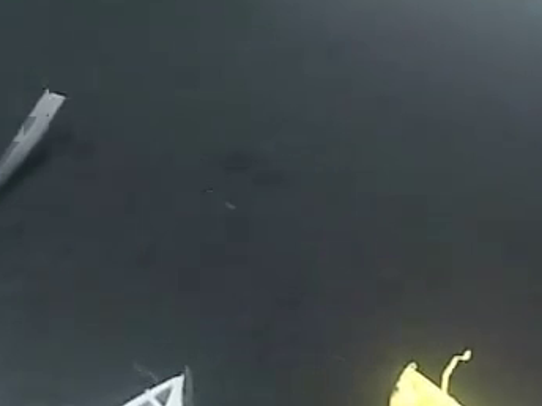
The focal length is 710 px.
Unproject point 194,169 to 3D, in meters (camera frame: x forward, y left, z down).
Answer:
(0.291, 0.031, -0.014)

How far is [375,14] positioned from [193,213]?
0.649 ft

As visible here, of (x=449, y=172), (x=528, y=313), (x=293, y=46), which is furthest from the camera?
(x=293, y=46)

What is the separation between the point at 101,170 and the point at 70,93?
4.8cm

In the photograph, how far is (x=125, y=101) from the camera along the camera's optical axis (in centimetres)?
31.2

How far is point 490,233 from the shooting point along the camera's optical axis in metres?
0.302

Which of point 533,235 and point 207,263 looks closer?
point 207,263

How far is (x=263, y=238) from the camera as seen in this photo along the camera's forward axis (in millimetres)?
272

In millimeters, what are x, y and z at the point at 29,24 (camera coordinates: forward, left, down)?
(337, 111, -82)

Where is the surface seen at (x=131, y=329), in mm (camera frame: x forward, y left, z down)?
(230, 45, 41)

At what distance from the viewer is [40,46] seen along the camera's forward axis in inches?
12.90

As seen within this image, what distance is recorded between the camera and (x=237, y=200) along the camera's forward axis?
283 mm

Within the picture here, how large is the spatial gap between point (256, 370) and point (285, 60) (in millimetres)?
182

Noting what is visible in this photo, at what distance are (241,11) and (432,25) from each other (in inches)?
4.41

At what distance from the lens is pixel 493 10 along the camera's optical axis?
44.8cm

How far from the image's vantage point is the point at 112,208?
0.266 metres

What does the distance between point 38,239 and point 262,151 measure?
10.3 centimetres

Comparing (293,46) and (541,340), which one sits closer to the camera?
(541,340)

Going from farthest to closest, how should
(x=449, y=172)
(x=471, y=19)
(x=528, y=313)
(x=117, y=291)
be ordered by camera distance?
1. (x=471, y=19)
2. (x=449, y=172)
3. (x=528, y=313)
4. (x=117, y=291)

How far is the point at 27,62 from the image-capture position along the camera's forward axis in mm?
317

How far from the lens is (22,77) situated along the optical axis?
0.309m

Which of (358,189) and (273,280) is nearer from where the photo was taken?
(273,280)

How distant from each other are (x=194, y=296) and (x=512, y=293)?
12.5 centimetres
